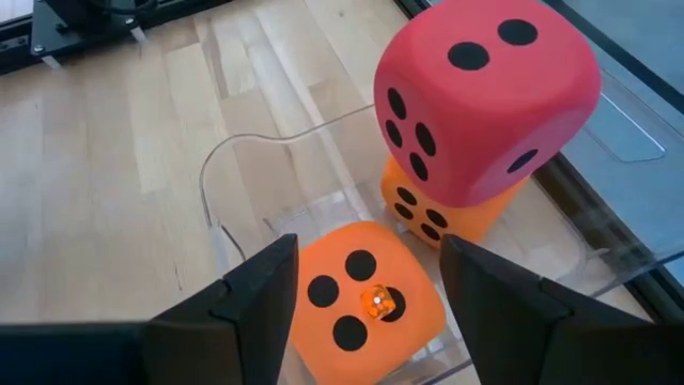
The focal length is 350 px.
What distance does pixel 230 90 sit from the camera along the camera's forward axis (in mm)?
380

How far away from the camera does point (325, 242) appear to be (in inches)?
7.90

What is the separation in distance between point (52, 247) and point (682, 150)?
0.546 metres

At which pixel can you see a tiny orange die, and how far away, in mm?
[376,303], 180 mm

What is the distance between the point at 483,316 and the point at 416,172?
0.117 m

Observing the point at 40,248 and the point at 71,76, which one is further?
the point at 71,76

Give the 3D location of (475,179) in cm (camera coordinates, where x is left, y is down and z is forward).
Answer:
(-6.2, -0.6, 16.0)

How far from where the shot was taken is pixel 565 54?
0.144 metres

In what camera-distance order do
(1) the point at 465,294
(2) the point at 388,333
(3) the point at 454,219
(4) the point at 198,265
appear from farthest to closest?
1. (4) the point at 198,265
2. (3) the point at 454,219
3. (2) the point at 388,333
4. (1) the point at 465,294

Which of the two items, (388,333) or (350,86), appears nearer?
(388,333)

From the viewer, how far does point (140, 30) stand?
1.388ft

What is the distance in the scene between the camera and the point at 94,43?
41.5 cm

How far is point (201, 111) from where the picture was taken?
0.368m

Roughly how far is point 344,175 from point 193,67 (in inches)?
9.11

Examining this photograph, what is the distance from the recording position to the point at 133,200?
1.064 ft

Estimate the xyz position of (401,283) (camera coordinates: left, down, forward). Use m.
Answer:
(-0.033, 0.049, 0.185)

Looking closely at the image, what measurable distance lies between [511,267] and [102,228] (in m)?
0.347

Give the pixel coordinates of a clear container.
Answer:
(243, 144)

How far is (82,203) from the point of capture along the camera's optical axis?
0.327 metres
